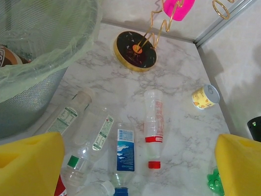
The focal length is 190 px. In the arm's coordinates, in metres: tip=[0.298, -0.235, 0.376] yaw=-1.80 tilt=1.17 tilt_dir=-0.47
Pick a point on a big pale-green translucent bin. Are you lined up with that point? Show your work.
Big pale-green translucent bin: pixel (74, 20)
Where the gripper would land if lowered straight down: (44, 190)
Gap right in the image ≈ -0.043 m, after correcting for the viewing angle (in raw pixels, the point is right of the landing spot)
Gap up in the image ≈ 0.215 m
Image right, in the arm's axes = (cos(yaw), sin(yaw)) = (cos(-1.80), sin(-1.80)) = (-0.227, -0.974)
Image up, in the arm's axes = (-sin(yaw), cos(yaw)) = (0.974, -0.227)
Move = gap right · image right + gap up · image up = -0.043 · (-0.227, -0.974) + 0.215 · (0.974, -0.227) = (0.219, -0.007) m
Target = tip + move = (0.298, -0.235) + (0.219, -0.007) = (0.517, -0.242) m
Distance to move = √(0.219² + (-0.007)²) = 0.219 m
Lined up (within 0.02 m)? 0.219 ≥ 0.02, so no
